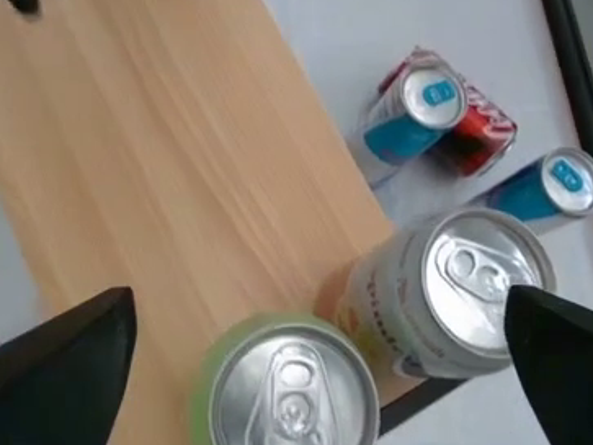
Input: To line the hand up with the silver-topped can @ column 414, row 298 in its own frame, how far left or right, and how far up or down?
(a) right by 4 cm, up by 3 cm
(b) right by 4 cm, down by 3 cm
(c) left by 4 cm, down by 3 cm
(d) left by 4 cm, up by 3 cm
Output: (b) right by 4 cm, down by 3 cm
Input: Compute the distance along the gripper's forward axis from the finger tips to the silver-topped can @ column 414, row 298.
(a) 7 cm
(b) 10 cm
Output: (a) 7 cm
